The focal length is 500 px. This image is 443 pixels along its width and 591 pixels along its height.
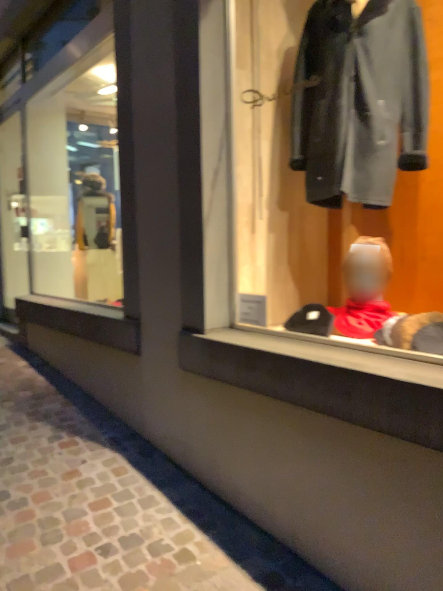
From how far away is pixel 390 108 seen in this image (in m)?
2.11

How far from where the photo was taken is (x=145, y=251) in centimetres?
252

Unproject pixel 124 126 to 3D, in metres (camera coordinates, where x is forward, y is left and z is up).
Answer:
(2.68, 0.52, 0.87)

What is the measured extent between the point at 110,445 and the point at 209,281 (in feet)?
3.57

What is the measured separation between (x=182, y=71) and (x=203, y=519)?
1.92m

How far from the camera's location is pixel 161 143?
239cm

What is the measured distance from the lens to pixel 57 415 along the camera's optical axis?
9.75 ft

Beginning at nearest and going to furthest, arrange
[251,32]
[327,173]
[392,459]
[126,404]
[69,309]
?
[392,459], [327,173], [251,32], [126,404], [69,309]

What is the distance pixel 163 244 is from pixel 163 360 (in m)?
0.58

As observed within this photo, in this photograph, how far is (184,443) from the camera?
7.86ft

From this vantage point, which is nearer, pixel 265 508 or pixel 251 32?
pixel 265 508

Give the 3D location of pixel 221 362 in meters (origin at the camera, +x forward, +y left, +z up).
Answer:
(2.09, 0.00, -0.31)

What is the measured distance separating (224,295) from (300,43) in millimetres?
1201

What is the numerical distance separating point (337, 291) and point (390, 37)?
116cm

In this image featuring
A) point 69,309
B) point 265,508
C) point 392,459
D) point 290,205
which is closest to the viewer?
point 392,459

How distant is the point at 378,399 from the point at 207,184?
114 cm

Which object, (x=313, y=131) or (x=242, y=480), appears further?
(x=313, y=131)

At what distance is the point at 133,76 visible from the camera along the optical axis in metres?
2.57

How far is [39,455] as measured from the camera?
98.7 inches

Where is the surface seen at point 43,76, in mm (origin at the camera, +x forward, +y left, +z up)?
(3904, 1392, 1676)

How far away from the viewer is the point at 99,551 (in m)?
1.84

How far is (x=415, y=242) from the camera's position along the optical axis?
237 cm

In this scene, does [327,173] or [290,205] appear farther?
[290,205]
